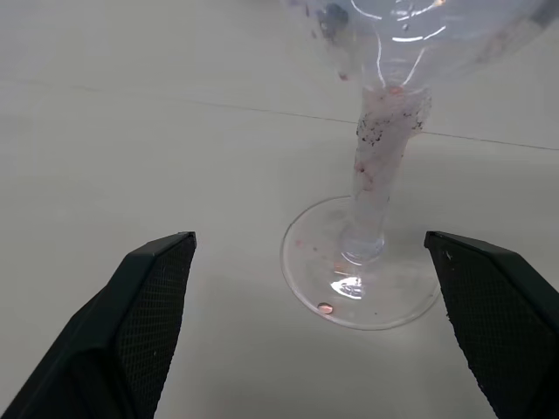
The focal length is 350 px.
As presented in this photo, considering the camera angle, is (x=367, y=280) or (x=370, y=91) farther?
(x=367, y=280)

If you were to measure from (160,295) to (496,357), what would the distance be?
7.2cm

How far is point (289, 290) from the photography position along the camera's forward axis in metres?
0.16

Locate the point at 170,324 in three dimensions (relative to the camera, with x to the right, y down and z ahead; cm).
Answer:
(-2.4, 2.6, 7.8)

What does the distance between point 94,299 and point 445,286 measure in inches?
3.35

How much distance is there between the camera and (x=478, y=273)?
7.8cm

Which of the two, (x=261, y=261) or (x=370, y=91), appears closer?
(x=370, y=91)

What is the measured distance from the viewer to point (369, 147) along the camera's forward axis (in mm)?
106

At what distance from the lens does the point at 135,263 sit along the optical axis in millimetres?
72

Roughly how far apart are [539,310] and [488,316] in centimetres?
1.5

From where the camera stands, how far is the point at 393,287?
0.16 metres

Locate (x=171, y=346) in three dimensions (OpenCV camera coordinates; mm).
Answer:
(-24, 31, 79)

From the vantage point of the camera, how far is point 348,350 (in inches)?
5.24

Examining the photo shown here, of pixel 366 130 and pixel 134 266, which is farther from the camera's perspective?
pixel 366 130

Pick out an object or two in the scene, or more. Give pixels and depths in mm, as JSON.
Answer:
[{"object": "stem", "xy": [381, 166], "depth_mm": 111}]

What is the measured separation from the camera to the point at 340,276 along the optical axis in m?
0.16

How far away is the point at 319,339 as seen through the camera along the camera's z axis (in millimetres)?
139

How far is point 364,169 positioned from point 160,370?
0.08 metres
